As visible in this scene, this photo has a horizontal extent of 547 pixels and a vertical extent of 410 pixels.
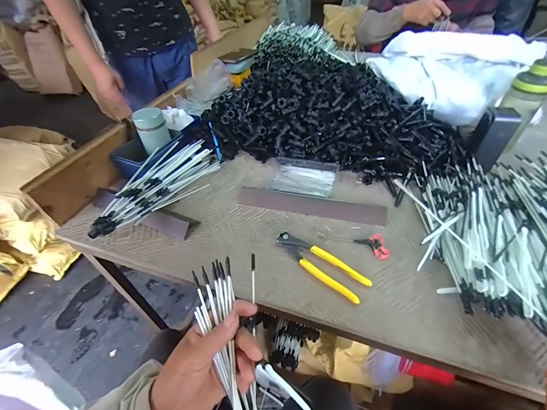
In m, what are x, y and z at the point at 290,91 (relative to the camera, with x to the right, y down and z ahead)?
(0.042, -0.285, 0.674)

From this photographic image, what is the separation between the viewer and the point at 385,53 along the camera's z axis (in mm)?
793

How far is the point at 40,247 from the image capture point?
1.37 m

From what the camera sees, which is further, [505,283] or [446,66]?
[446,66]

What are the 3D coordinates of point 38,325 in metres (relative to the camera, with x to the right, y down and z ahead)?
(-1.108, 0.567, 1.268)

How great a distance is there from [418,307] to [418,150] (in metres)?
0.36

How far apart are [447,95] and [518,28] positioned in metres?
2.14

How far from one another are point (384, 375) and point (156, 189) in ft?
2.53

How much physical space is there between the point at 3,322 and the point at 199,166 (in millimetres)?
1463

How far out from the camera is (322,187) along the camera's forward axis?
570 mm

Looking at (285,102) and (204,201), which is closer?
(204,201)

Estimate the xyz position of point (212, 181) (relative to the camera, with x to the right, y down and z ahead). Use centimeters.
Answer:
(-13.6, -5.3, 60.6)

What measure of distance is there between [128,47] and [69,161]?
78.0 cm

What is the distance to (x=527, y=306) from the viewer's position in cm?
31.7

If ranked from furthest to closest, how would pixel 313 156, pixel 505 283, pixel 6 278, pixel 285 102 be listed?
pixel 6 278
pixel 285 102
pixel 313 156
pixel 505 283

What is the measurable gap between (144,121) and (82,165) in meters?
0.15

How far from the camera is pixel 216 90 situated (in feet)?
2.75

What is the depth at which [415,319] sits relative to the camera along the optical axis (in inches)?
14.66

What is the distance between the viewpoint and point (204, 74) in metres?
0.83

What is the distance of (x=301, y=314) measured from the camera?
382 millimetres

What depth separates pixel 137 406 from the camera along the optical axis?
24.6 centimetres

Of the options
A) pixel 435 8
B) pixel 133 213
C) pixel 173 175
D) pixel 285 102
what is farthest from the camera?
pixel 435 8

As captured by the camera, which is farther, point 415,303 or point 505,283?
point 415,303
